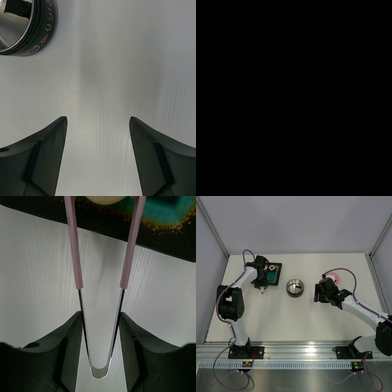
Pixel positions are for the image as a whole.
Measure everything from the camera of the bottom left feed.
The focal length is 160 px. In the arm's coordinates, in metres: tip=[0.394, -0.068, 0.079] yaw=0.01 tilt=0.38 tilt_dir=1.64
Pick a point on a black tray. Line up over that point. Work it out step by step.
Black tray: at (168, 241)
Spot straight below the gripper: (103, 286)
Offset right in the image ≈ 0.064 m
Offset up in the image ≈ 0.062 m
Image right, in the arm's axes = (cos(yaw), sin(yaw)) = (cos(0.01), sin(0.01)) = (1.000, 0.010)
Image up, in the arm's axes = (-sin(yaw), cos(yaw)) = (-0.010, 1.000)
Move = offset right × image right + offset up × image up = 0.064 × (1.000, 0.010) + 0.062 × (-0.010, 1.000) = (0.063, 0.063) m
New position = tip + move = (0.394, -0.068) + (0.063, 0.063) = (0.457, -0.005) m
Length of the move = √(0.063² + 0.063²) = 0.089 m
Already lined up (within 0.02 m)? 0.089 ≥ 0.02, so no
